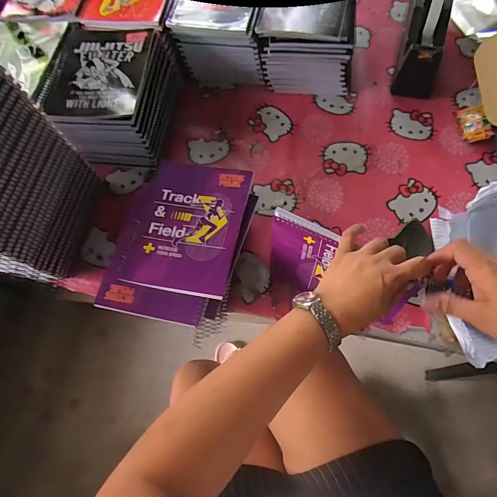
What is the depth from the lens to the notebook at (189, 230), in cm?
47.7
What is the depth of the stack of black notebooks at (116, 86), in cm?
58.9
